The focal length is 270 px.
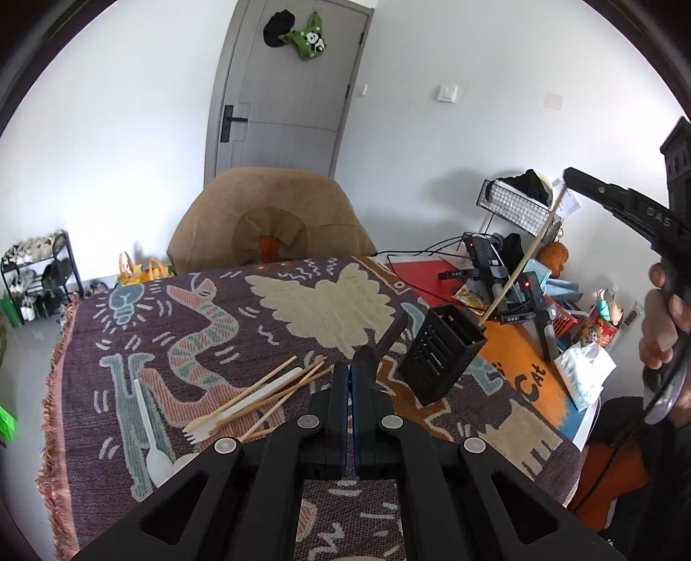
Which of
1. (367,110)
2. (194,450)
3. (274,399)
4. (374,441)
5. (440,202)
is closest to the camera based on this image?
(374,441)

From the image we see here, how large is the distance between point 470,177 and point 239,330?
3.103ft

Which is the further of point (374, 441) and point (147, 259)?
point (147, 259)

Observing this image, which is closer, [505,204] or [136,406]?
[136,406]

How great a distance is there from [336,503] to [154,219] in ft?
5.627

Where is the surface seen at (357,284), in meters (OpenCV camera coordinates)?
(0.019, -0.032, 0.544)

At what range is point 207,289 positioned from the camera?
1.417 ft

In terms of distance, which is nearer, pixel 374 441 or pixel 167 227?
pixel 374 441

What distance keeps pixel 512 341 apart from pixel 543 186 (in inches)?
19.67

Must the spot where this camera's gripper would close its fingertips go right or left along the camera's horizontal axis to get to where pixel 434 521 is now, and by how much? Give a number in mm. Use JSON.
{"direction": "right", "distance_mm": 19}

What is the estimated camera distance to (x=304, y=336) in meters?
0.398

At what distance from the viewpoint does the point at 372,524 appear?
0.644 ft

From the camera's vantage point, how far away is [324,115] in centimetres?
139.7

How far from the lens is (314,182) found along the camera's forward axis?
684mm

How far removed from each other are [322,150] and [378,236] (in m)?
0.741

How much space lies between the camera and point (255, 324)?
39.4 centimetres

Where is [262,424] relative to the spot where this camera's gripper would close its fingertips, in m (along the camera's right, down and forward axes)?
(-0.097, 0.106, 0.137)

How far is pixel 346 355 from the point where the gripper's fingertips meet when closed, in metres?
0.257

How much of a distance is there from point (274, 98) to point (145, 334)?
150.4cm

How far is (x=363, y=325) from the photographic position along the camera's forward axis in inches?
17.54

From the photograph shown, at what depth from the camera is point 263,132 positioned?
1.290m

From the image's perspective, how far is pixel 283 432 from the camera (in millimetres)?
73

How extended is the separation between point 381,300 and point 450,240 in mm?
652

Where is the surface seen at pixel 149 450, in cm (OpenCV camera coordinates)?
(-21.6, 16.4, 19.4)

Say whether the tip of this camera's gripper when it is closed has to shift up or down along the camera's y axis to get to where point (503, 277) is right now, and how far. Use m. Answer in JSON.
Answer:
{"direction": "up", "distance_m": 0.087}

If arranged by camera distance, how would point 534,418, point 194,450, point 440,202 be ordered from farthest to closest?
1. point 440,202
2. point 534,418
3. point 194,450

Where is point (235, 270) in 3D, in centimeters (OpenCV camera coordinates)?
(-22.7, -6.0, 50.3)
